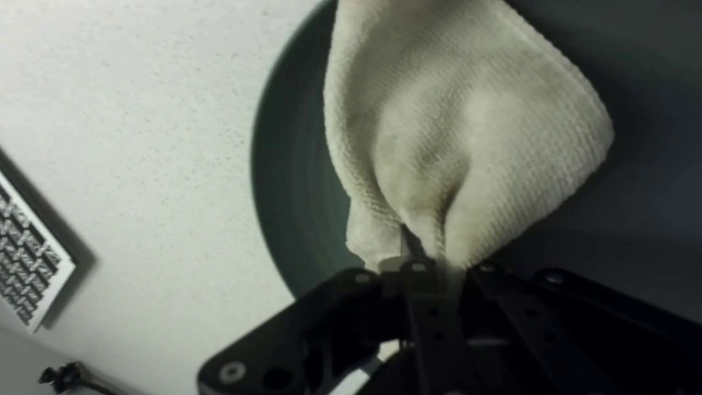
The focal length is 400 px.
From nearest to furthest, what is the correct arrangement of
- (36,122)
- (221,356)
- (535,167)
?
(221,356)
(535,167)
(36,122)

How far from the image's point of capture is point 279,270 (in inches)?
10.38

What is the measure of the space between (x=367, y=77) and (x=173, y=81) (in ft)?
0.560

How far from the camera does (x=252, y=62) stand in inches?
8.90

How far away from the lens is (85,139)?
0.353 metres

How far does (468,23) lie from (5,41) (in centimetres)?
39.3

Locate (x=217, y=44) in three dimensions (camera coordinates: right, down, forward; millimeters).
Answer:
(-78, -89, 232)

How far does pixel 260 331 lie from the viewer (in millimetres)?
97

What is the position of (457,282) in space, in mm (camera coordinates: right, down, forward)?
(35, 28, 136)

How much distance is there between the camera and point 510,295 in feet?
0.345

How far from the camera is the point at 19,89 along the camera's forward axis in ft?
1.201

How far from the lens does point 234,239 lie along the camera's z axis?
32.0 cm

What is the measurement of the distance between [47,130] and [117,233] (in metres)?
0.115

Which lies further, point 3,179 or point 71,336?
point 71,336

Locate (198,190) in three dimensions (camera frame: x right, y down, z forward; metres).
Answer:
(-0.119, -0.007, 0.310)

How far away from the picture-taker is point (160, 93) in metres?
0.277

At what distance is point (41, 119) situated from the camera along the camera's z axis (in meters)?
0.373

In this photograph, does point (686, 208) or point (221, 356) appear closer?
point (221, 356)

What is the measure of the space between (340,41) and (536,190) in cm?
8.6

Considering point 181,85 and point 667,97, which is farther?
point 181,85

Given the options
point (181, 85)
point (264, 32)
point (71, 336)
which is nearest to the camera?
point (264, 32)

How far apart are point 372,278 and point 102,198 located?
36.9 centimetres

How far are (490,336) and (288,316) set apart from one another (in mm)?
53
